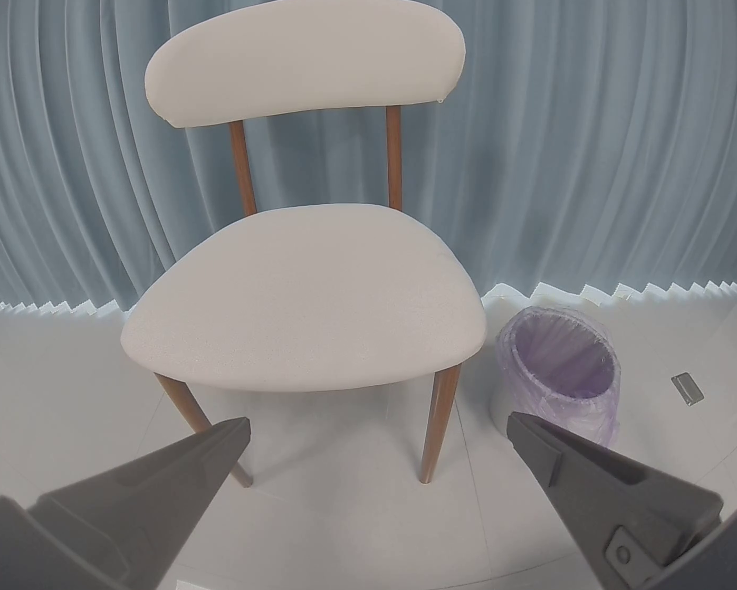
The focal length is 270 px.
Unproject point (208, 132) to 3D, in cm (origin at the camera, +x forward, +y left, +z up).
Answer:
(48.3, 34.8, 34.9)

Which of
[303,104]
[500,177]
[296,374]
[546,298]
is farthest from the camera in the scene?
[546,298]

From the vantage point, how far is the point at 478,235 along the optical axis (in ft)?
2.515

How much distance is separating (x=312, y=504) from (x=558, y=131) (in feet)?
3.426

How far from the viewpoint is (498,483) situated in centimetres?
45.7

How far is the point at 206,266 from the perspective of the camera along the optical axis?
339mm

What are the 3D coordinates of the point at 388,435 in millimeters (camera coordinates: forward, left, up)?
(566, -43, -310)

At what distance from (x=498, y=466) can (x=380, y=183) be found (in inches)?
27.94

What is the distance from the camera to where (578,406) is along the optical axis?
1.162ft

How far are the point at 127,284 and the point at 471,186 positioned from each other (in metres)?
1.180

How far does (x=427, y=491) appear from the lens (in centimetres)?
46.1

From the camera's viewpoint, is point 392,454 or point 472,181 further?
point 472,181

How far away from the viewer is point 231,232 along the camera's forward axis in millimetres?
412

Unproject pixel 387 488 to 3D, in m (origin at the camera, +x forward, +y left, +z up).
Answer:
(0.471, -0.036, -0.381)

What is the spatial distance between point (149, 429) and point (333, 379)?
69.3 cm

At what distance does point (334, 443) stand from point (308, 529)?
0.189m

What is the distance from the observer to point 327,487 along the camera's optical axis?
478mm

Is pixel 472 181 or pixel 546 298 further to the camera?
pixel 546 298

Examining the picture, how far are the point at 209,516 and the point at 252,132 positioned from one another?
81.7cm

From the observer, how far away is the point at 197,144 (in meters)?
0.486

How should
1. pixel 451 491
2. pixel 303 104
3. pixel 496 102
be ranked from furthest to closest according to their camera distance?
pixel 496 102, pixel 451 491, pixel 303 104

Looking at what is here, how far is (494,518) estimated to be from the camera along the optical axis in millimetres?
403

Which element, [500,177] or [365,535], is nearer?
[365,535]
